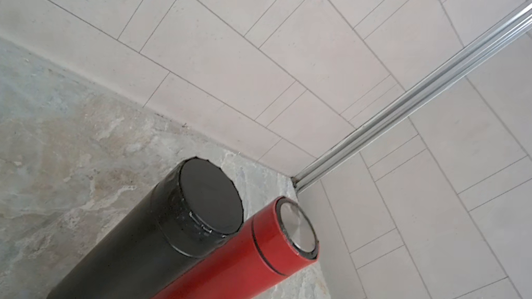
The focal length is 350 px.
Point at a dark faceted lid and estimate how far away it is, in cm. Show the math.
Position in the image: (209, 190)
Opposite edges: (195, 157), (227, 234)
Size in the image = √((227 - 195)² + (234 - 157)²) = 83 px
Actual size ≈ 5.7 cm
Distance from the camera = focal length × actual size / size in the image = 350 × 5.7 / 83 = 24.0 cm
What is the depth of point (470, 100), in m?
0.690
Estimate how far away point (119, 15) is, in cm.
50.4
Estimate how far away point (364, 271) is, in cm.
74.3
